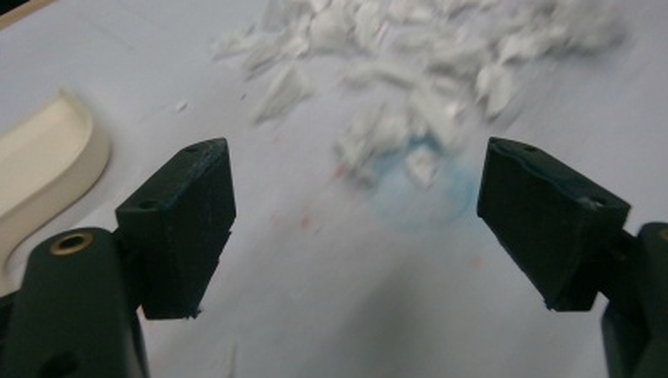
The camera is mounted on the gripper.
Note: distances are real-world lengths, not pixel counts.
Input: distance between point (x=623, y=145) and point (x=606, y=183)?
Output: roughly 22 mm
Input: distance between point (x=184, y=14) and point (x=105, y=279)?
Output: roughly 280 mm
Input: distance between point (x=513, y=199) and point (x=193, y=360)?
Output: roughly 122 mm
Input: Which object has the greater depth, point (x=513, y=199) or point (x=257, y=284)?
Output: point (x=257, y=284)
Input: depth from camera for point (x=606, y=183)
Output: roughly 146 mm
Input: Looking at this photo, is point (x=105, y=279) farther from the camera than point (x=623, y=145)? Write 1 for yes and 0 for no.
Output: 0
